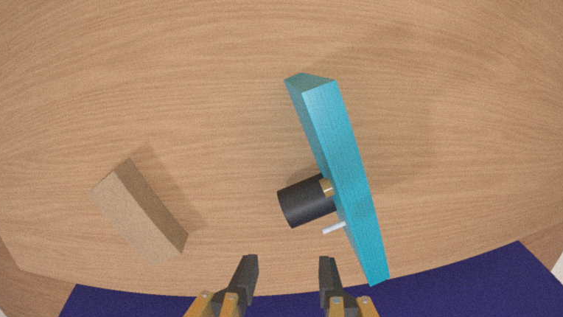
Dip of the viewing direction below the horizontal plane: 68 degrees
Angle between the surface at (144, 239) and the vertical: 90 degrees
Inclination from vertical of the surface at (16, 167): 90 degrees
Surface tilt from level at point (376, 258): 0 degrees
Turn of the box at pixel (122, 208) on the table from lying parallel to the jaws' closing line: 65 degrees
